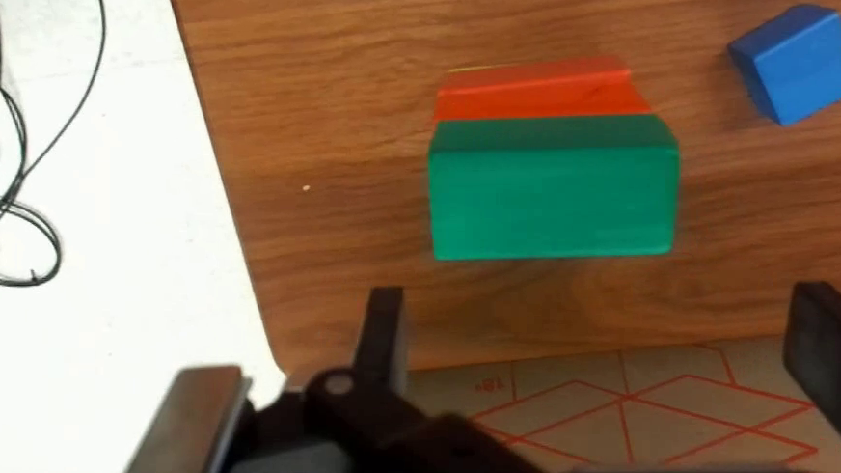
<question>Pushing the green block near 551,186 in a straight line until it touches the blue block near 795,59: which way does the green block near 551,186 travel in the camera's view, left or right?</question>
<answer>right</answer>
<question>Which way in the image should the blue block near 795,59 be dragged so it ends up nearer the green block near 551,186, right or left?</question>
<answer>left</answer>
